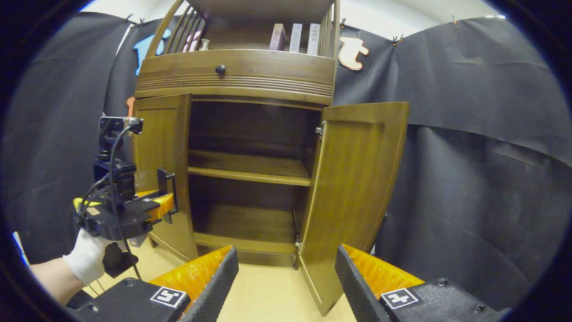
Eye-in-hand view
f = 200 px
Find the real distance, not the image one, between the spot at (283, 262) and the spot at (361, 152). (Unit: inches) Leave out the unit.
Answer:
22
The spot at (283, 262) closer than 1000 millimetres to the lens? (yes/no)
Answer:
Yes
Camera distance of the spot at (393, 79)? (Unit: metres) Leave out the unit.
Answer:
0.91
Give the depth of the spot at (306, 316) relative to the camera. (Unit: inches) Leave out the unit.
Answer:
14
